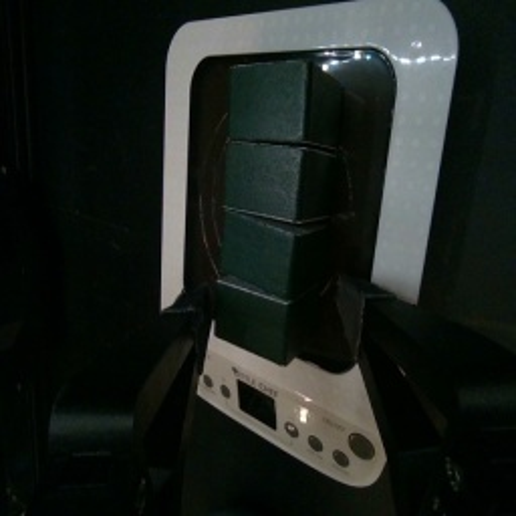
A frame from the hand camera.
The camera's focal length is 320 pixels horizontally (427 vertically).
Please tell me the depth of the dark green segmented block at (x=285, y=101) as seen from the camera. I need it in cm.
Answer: Somewhere near 12.3 centimetres.
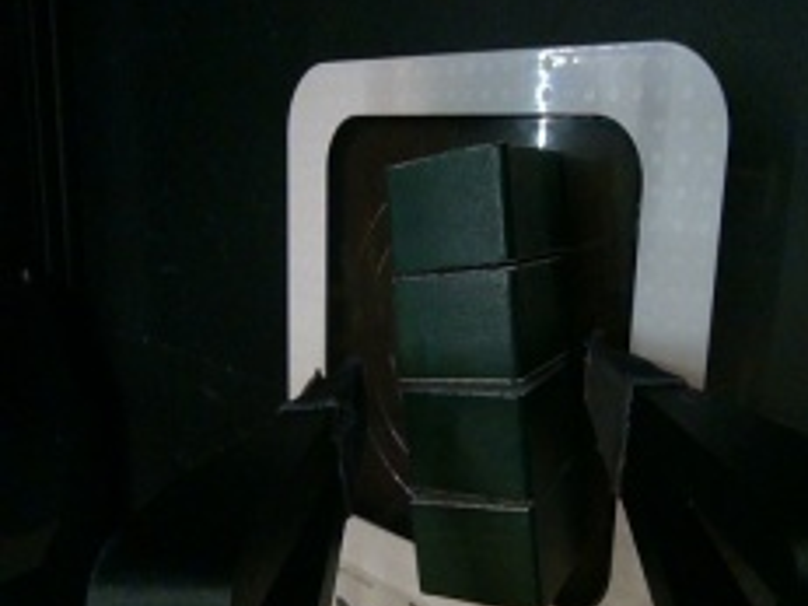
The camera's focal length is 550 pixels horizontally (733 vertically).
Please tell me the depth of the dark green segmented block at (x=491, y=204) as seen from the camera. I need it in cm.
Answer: Somewhere near 13.5 centimetres.
